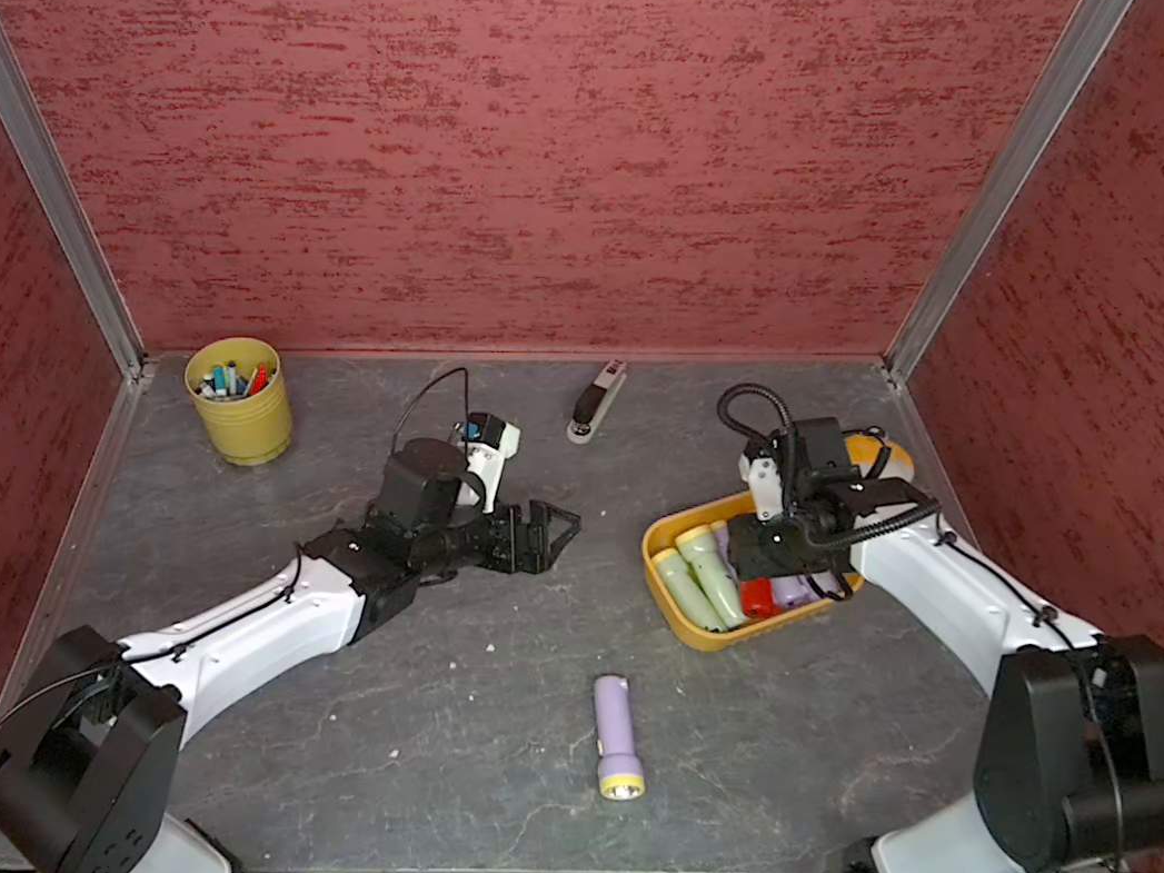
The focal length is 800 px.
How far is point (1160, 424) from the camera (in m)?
0.80
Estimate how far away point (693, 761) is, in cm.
86.0
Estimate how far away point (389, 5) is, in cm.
85.6
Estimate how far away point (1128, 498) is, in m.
0.84
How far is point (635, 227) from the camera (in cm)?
107.5
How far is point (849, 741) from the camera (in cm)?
87.6
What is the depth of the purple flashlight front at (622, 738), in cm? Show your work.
Actual span: about 12.4 cm
Edges: (622, 676), (622, 800)
Apparent span = 800 - 676 = 124 px
Distance = focal length * actual span / apparent span = 800 * 12.4 / 124 = 80.0 cm
